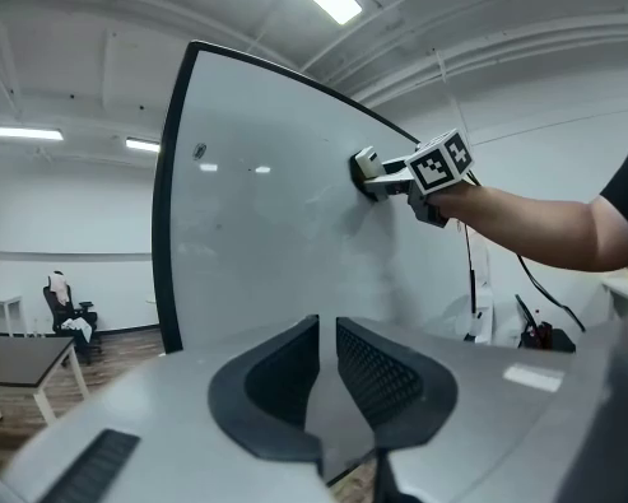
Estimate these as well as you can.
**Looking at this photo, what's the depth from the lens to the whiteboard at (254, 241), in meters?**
0.253

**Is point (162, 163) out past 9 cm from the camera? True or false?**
true

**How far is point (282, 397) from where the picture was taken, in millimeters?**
82

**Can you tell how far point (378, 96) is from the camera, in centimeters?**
154.5

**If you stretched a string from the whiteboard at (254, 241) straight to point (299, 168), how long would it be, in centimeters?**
14.2

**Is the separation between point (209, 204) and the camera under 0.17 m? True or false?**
false

